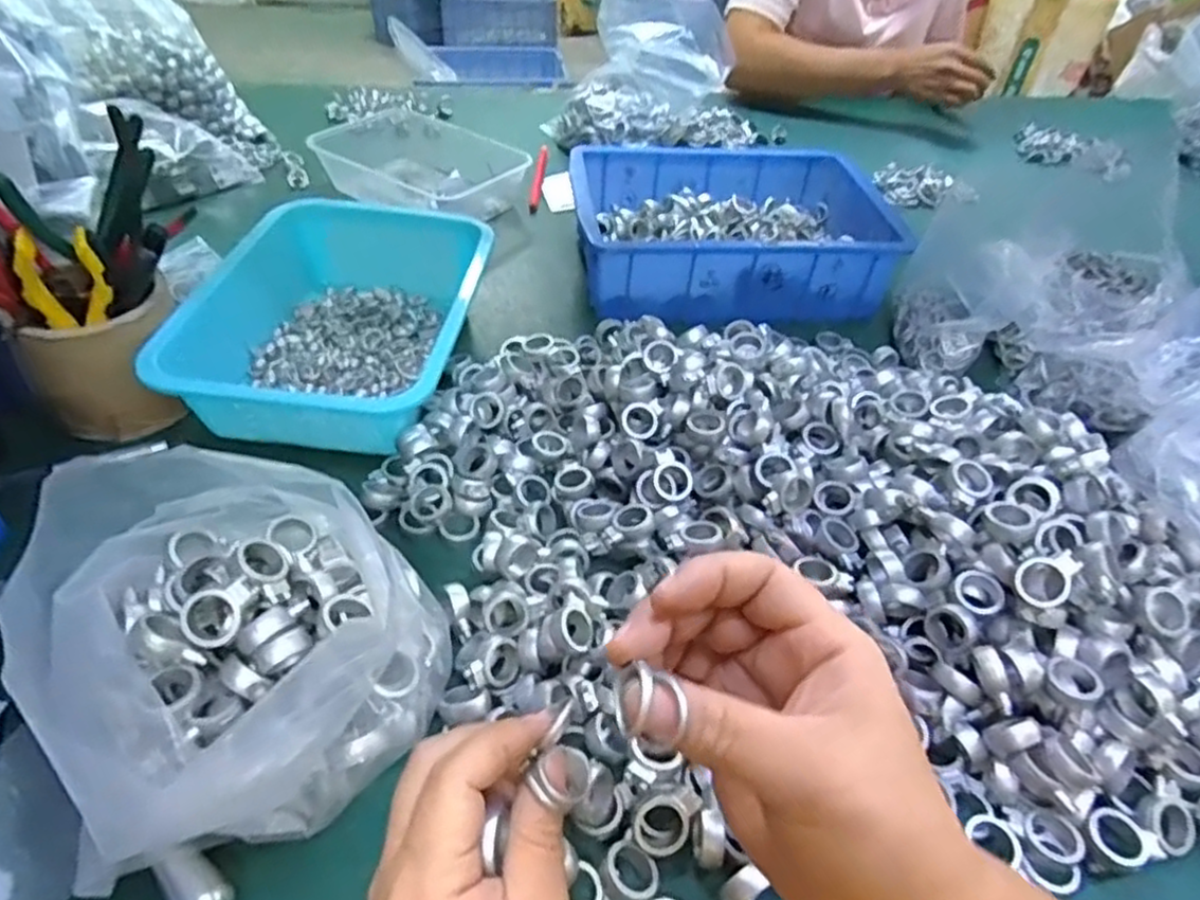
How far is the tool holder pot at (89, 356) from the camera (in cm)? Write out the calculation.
Opposite edges: (17, 362), (173, 304)
Physical size ~ 11.7 cm
Size in the image = sqrt((173 - 17)**2 + (362 - 304)**2) = 166 px
Focal length ~ 730 px
Distance from the camera = focal length * physical size / size in the image = 730 * 11.7 / 166 = 51.5 cm
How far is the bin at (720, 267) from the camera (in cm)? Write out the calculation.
Opposite edges: (577, 234), (912, 234)
Physical size ~ 33.2 cm
Size in the image = 912 - 577 = 335 px
Distance from the camera = focal length * physical size / size in the image = 730 * 33.2 / 335 = 72.3 cm
